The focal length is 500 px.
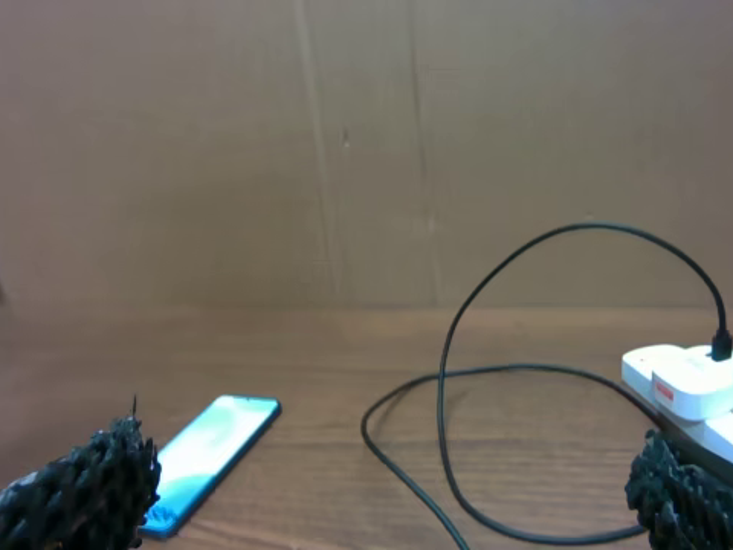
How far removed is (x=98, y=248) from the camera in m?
0.845

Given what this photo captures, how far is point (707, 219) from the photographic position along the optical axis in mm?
516

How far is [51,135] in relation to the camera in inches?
31.45

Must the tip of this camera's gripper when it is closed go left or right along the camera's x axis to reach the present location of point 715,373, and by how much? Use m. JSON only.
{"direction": "right", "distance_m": 0.246}

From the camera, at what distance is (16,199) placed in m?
0.873

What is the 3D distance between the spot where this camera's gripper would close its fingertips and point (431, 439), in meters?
0.339

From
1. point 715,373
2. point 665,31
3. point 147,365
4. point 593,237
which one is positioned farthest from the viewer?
point 147,365

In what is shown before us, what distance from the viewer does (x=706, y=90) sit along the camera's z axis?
47.8 cm

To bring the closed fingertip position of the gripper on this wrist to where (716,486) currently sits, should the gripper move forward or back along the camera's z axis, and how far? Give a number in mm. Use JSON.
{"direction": "back", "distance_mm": 24}

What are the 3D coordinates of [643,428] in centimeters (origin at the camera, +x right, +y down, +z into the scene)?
(22.2, 12.3, 37.8)

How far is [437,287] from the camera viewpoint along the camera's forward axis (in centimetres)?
65.9

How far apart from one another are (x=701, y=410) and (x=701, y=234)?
27.3 centimetres

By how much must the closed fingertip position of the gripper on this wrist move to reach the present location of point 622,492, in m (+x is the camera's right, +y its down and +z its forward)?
(0.169, 0.115, 0.231)

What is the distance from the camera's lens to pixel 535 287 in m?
0.612

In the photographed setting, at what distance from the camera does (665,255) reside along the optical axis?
54.5 centimetres

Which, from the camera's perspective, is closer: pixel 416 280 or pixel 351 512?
pixel 351 512

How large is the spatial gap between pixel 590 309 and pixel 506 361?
0.156 metres

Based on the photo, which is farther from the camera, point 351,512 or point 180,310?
point 180,310

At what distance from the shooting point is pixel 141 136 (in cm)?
74.2

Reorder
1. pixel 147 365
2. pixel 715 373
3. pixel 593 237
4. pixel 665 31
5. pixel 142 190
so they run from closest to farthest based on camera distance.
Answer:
pixel 715 373, pixel 665 31, pixel 593 237, pixel 147 365, pixel 142 190

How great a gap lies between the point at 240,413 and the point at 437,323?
0.257 metres

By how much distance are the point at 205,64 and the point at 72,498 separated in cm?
68.9

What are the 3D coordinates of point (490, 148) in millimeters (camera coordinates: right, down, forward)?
(148, -149, 575)

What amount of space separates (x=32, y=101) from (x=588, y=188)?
814 millimetres

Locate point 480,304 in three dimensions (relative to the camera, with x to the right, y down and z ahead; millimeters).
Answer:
(151, 39, 642)

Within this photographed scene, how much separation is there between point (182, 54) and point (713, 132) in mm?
651
